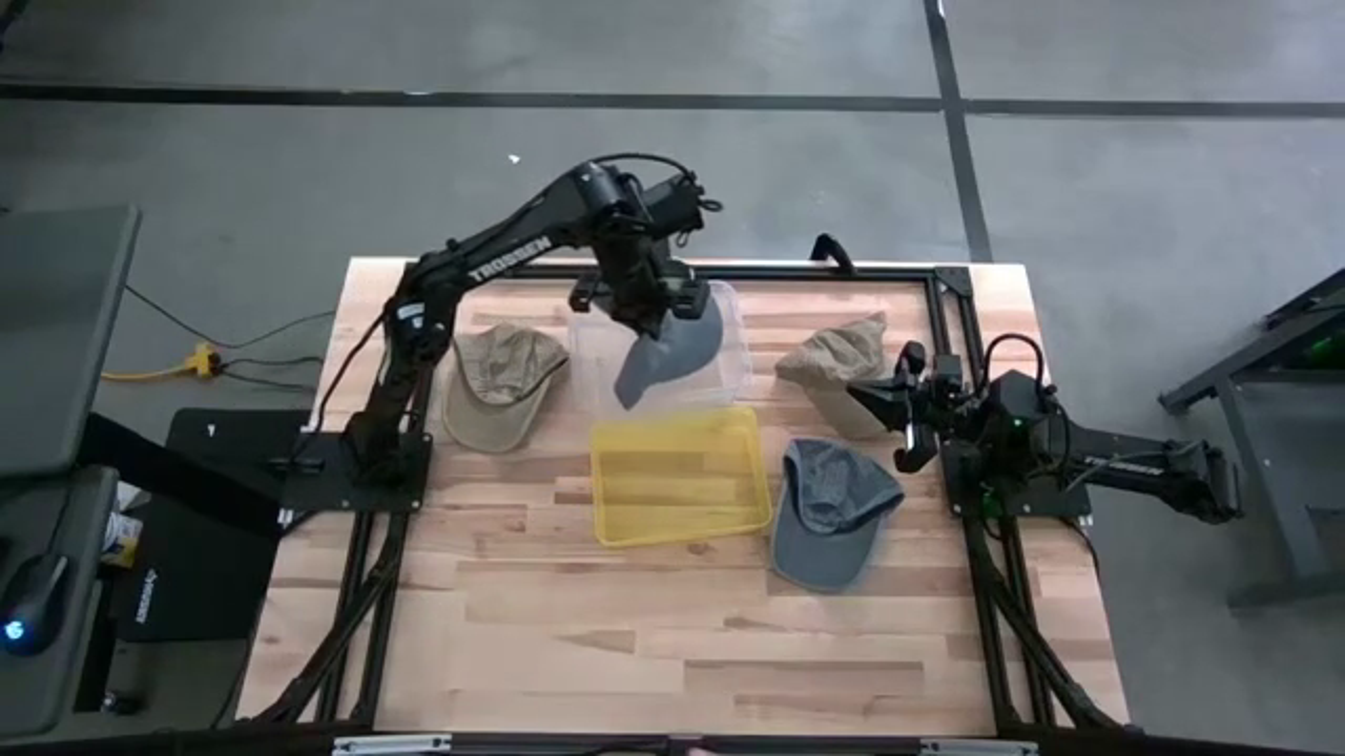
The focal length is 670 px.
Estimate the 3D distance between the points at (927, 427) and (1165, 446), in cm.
30.8
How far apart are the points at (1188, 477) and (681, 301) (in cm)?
65.7
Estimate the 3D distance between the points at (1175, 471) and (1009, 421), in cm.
23.0
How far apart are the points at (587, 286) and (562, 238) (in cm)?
16.3
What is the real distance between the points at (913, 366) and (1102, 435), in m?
0.244
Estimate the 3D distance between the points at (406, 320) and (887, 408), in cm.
59.6
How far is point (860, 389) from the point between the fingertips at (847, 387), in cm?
1.7
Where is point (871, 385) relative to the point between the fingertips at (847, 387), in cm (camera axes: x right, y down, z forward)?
2.9, -0.3, -0.4
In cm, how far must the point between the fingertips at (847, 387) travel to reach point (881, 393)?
4.3
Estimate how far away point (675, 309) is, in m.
0.807
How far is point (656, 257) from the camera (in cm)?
83.9
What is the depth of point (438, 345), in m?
0.736
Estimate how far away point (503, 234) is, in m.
0.698
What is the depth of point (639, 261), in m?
0.790
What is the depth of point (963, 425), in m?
0.848
